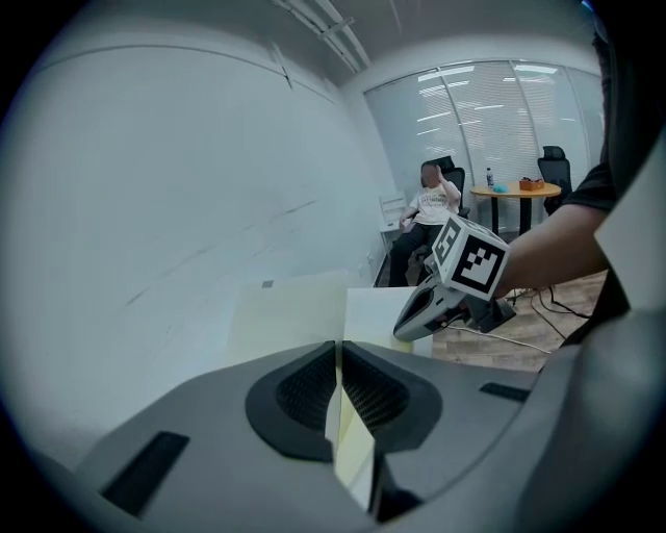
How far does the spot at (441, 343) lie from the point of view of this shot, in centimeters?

86.7 centimeters

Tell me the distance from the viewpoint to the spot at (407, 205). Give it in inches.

81.5 inches

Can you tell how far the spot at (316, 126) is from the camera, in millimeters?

1037 millimeters

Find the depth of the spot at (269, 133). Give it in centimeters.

66.7 centimeters

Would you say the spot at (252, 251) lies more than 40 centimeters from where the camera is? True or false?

True

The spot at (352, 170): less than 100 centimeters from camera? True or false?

False

